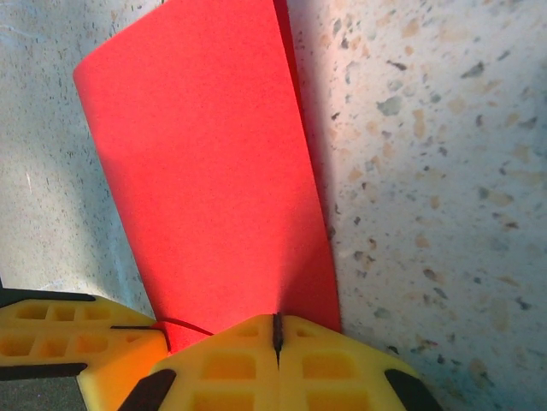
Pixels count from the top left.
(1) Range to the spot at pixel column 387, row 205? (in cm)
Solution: The camera is 6.7 cm from the spot at pixel column 387, row 205.
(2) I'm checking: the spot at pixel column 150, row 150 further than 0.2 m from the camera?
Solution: no
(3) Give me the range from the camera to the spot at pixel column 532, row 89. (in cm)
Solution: Around 4.9 cm.
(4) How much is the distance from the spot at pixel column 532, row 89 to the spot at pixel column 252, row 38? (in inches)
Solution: Roughly 2.2 in in a straight line.
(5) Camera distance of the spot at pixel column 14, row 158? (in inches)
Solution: The spot at pixel column 14, row 158 sits about 11.9 in away.
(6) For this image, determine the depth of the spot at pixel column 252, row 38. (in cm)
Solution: It's 7.8 cm away.
